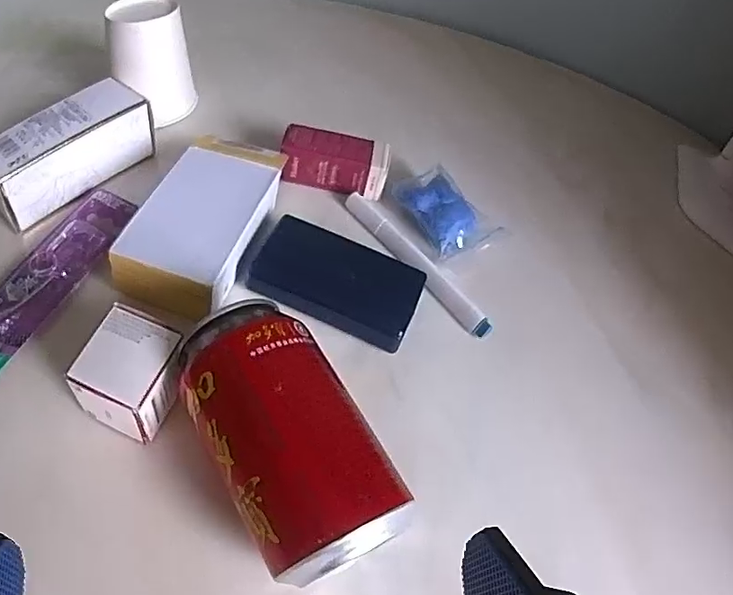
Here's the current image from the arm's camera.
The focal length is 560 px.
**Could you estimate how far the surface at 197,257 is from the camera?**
25.4 cm.

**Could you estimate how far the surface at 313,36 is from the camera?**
47.2 cm.

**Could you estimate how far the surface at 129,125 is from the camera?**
30.3 cm.

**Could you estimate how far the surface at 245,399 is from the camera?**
19.1 cm.

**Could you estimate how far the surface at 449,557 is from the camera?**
23.0 cm.

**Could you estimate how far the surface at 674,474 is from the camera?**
28.4 cm.

